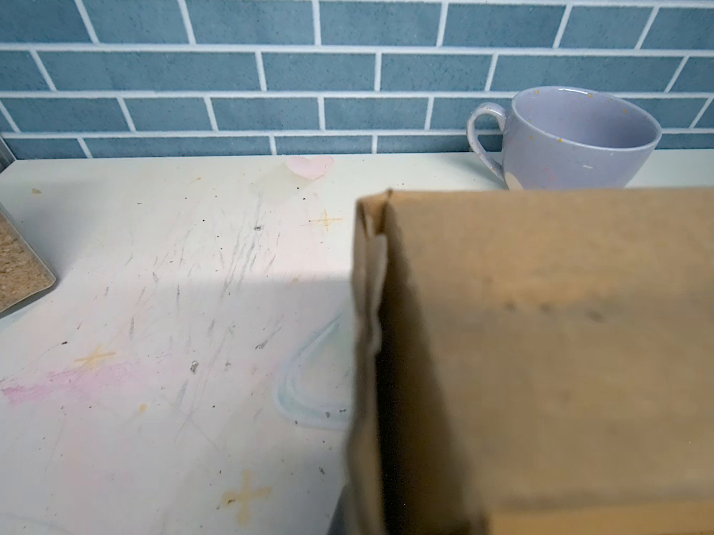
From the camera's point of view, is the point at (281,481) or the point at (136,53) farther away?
Between the point at (136,53) and the point at (281,481), the one lying at greater depth is the point at (136,53).

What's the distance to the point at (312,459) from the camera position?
From the lens, the point at (312,459) is about 18.9cm away.

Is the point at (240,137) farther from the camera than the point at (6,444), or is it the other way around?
Of the point at (240,137) and the point at (6,444), the more distant from the viewpoint is the point at (240,137).

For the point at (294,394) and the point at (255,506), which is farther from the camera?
In terms of distance to the camera, between the point at (294,394) and the point at (255,506) the larger belongs to the point at (294,394).

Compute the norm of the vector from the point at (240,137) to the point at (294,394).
The distance separating the point at (240,137) and the point at (294,394) is roughly 33.3cm.

